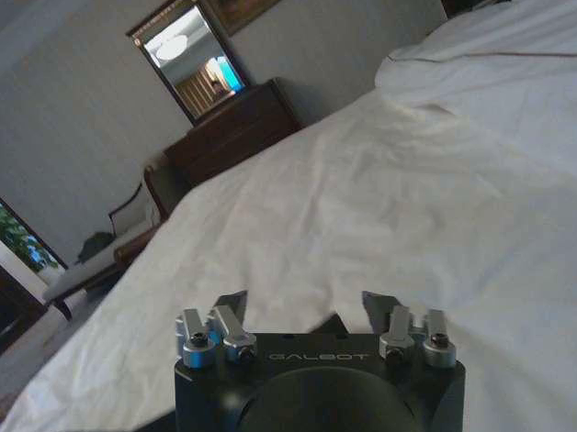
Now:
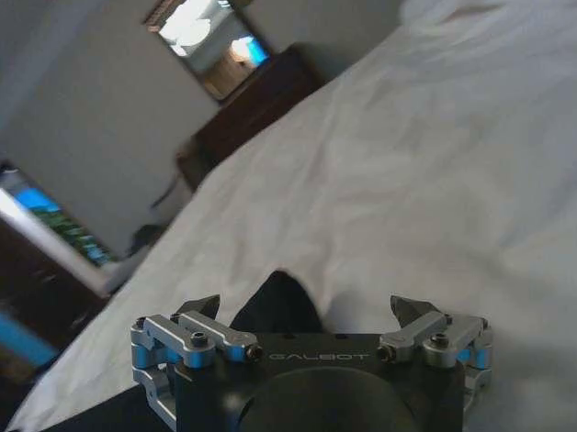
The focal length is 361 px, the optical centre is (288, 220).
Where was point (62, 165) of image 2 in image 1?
[15, 161]
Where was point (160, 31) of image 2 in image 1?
[144, 45]
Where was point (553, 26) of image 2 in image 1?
[489, 151]
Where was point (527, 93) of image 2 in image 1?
[470, 201]
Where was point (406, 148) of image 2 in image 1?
[387, 222]
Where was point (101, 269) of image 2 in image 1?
[41, 273]
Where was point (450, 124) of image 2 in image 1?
[419, 211]
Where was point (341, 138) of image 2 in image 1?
[331, 197]
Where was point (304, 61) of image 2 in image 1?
[281, 96]
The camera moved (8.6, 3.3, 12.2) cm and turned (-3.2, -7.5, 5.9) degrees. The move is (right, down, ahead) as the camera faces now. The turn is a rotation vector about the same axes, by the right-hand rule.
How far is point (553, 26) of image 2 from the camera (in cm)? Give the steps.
Match in image 1: (489, 151)
Lens distortion: small
With the camera's turn undone = (489, 151) rotated by (3.2, 7.5, -5.9) degrees = (549, 98)
Disparity in y = 98 - 26 = 72 px
Pixels from centre = 98 - 220 = -122 px
Depth = (focal length * move down - pixels from centre * move ahead) / disparity = (361 * 3.3 - (-122) * 12.2) / 72 = (1191.3 - (-1488.4)) / 72 = 2679.7 / 72 = 37.2 cm
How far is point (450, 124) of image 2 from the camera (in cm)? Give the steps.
Match in image 1: (419, 211)
Lens distortion: small
With the camera's turn undone = (419, 211) rotated by (3.2, 7.5, -5.9) degrees = (473, 173)
Disparity in y = 173 - 124 = 49 px
Pixels from centre = 173 - 220 = -47 px
Depth = (focal length * move down - pixels from centre * move ahead) / disparity = (361 * 3.3 - (-47) * 12.2) / 49 = (1191.3 - (-573.4)) / 49 = 1764.7 / 49 = 36.0 cm
